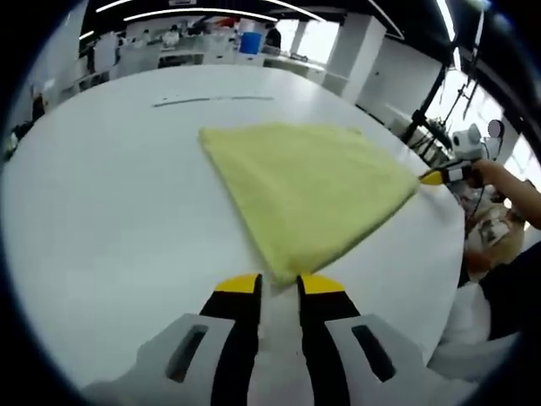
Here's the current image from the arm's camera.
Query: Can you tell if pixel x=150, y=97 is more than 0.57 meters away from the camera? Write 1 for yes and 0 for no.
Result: 0
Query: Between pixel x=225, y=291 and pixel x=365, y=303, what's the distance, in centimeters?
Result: 12 centimeters.
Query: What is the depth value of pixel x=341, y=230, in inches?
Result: 7 inches.
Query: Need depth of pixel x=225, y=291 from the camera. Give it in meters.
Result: 0.09 meters.
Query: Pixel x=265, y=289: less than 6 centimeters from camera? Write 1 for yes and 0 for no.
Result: 0
